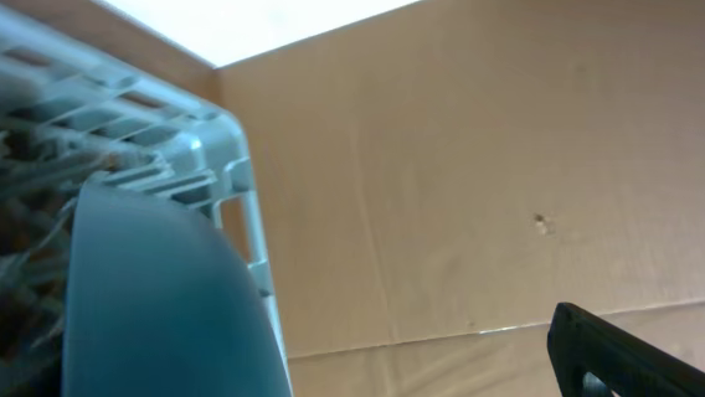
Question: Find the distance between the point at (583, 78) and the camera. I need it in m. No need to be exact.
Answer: It's 0.44 m away.

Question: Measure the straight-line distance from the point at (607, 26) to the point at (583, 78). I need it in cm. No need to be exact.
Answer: About 6 cm, straight-line.

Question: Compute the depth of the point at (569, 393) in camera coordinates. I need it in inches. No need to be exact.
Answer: The point at (569, 393) sits about 3 in away.

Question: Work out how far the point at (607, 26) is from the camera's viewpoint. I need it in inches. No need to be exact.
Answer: Approximately 17 in.

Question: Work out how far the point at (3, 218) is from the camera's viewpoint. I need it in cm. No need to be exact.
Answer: 23 cm.

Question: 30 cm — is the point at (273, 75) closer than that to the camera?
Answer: nope

